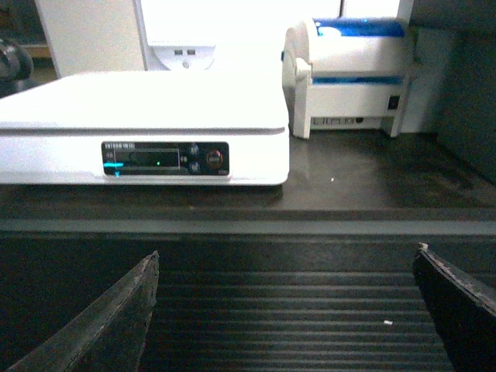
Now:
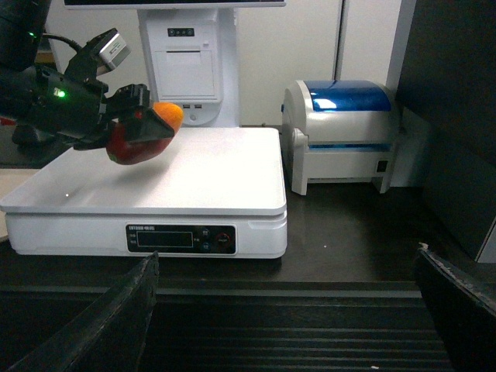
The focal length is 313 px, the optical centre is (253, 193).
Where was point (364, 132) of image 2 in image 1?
[374, 60]
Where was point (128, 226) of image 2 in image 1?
[104, 144]
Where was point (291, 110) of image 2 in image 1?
[292, 47]
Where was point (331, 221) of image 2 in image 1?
[338, 160]
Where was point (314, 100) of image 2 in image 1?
[318, 28]
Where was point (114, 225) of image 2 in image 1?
[88, 144]
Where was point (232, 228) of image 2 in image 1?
[225, 144]
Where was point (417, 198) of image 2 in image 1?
[432, 141]
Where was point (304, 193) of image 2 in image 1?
[307, 135]
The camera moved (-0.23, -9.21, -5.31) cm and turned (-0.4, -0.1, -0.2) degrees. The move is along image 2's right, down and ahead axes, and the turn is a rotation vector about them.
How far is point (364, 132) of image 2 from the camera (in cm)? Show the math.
Same point in image 1: (374, 60)
Lens distortion: small
Corrected for the turn = (374, 60) rotated by (0.4, 0.1, 0.2) degrees = (375, 58)
Shift in y = 58 − 132 = -74 px
Pixels from centre = 58 − 193 = -135 px
Depth = (focal length × move down − pixels from centre × move ahead) ÷ shift = (313 × (-9.21) − (-135) × (-5.31)) ÷ (-74) = (-2882.73 − 716.85) ÷ (-74) = -3599.58 ÷ (-74) = 48.6 cm
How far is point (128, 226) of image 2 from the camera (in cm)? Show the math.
Same point in image 1: (104, 144)
Lens distortion: small
Corrected for the turn = (104, 144) rotated by (0.4, 0.1, 0.2) degrees = (105, 141)
Shift in y = 141 − 226 = -85 px
Pixels from centre = 141 − 193 = -52 px
Depth = (focal length × move down − pixels from centre × move ahead) ÷ shift = (313 × (-9.21) − (-52) × (-5.31)) ÷ (-85) = (-2882.73 − 276.12) ÷ (-85) = -3158.85 ÷ (-85) = 37.2 cm
